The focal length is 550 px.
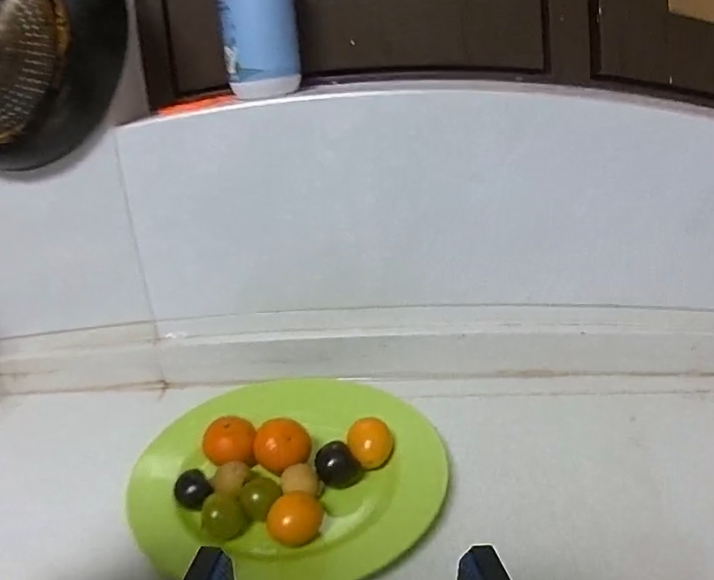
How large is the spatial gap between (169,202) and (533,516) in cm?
36.3

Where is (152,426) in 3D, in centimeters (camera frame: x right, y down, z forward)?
(-17.2, 10.9, 42.3)

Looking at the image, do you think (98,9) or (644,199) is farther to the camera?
(644,199)

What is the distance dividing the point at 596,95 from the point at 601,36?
0.072 meters

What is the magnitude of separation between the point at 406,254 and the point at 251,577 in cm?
27.4

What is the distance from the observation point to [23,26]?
1.083 feet

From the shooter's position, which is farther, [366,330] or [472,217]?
[366,330]

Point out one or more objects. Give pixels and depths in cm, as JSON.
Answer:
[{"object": "lime green plate", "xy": [407, 512], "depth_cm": 29.9}]

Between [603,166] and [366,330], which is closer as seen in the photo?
[603,166]

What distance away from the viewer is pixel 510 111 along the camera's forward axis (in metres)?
0.390

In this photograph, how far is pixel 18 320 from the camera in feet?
1.576

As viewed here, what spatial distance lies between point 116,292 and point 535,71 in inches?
16.50

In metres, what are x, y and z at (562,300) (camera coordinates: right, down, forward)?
(0.175, 0.003, 0.445)

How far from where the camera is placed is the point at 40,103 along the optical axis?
359mm

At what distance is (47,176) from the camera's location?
42.3 cm

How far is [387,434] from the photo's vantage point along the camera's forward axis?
13.75 inches

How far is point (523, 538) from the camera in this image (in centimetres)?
29.0

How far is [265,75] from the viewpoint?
399mm
